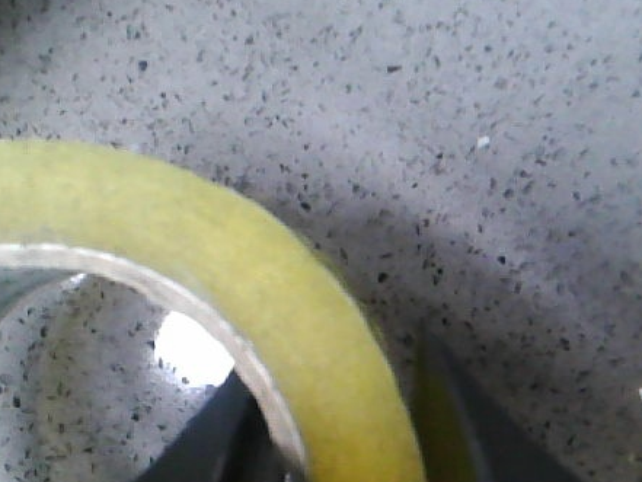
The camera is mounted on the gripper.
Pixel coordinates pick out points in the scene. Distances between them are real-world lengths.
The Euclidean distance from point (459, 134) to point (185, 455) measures 12 centimetres.
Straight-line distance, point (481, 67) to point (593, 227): 5 centimetres.
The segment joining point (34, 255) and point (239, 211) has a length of 3 centimetres.
